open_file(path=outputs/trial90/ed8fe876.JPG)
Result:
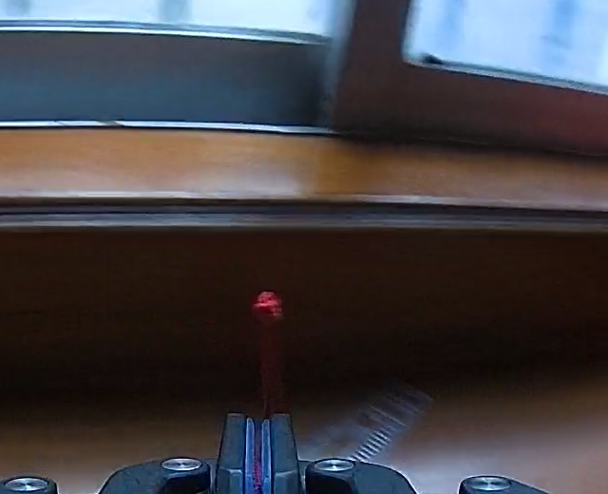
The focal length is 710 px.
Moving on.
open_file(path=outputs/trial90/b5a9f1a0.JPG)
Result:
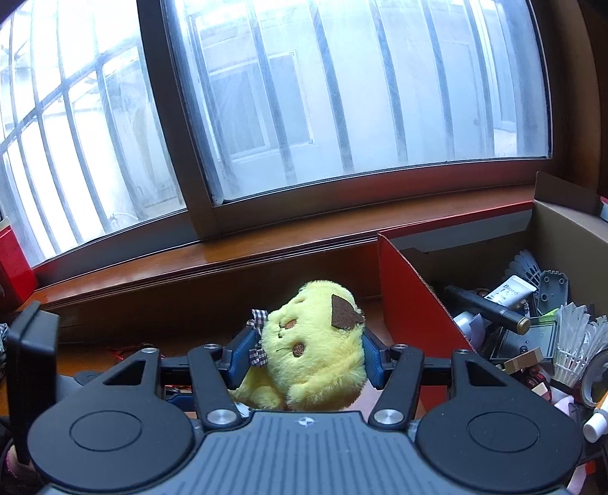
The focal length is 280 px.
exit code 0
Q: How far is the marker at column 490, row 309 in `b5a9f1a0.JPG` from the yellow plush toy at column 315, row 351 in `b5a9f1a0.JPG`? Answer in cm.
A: 19.0 cm
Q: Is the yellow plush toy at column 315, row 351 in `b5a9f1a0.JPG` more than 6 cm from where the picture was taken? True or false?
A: True
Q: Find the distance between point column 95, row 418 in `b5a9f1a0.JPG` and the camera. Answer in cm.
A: 4.2 cm
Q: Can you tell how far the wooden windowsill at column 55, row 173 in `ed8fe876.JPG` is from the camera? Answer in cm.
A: 32.5 cm
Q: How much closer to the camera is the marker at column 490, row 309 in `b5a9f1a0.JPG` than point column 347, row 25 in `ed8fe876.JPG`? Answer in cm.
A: 19.8 cm
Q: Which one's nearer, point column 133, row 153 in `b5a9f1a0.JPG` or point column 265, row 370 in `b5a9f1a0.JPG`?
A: Point column 265, row 370 in `b5a9f1a0.JPG`
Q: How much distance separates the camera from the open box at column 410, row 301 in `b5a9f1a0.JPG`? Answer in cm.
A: 23.0 cm
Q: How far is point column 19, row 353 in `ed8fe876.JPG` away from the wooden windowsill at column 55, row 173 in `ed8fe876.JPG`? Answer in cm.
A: 8.9 cm
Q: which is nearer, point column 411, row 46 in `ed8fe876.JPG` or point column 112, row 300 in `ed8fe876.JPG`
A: Point column 112, row 300 in `ed8fe876.JPG`
